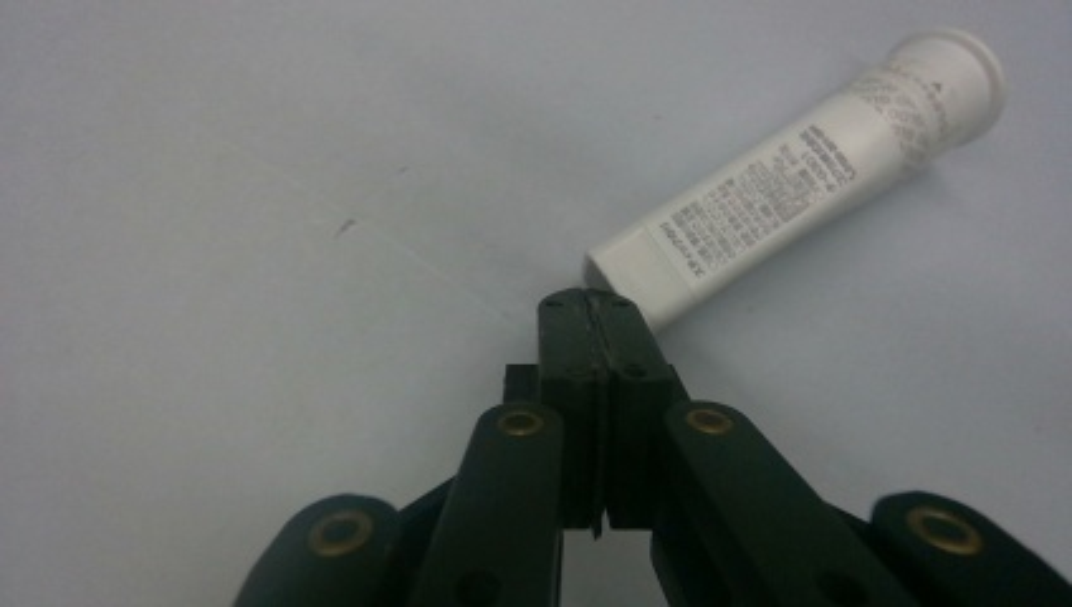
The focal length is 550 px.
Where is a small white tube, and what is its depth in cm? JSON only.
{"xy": [921, 104], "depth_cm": 11.5}
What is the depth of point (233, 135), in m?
0.131
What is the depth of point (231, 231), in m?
0.125
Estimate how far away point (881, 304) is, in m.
0.121
